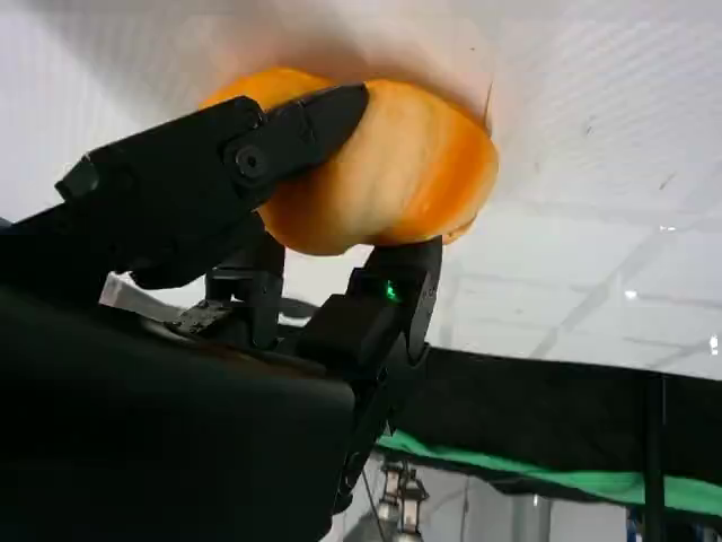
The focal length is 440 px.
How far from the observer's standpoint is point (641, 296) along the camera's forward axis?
25.0 cm

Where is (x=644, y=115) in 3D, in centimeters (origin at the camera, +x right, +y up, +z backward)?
(8.4, 4.7, -12.9)

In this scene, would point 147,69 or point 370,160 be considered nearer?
point 370,160

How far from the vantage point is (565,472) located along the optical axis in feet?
2.188

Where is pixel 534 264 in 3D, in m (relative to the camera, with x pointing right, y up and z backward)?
(0.093, 0.005, -0.238)

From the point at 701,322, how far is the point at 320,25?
28.2 cm

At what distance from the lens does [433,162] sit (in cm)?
12.5

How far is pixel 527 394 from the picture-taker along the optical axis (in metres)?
0.699

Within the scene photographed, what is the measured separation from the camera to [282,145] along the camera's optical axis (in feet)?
0.290

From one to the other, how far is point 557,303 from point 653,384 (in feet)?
1.663

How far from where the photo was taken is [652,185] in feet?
0.518

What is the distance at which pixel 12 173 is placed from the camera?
246 millimetres

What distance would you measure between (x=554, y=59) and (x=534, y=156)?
42 mm

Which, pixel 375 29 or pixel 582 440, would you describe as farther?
pixel 582 440

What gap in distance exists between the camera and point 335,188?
11.5 cm

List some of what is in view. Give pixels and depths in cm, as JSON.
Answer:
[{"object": "bread", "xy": [389, 169], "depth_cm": 11.8}]

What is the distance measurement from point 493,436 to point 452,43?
698mm

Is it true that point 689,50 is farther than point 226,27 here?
No
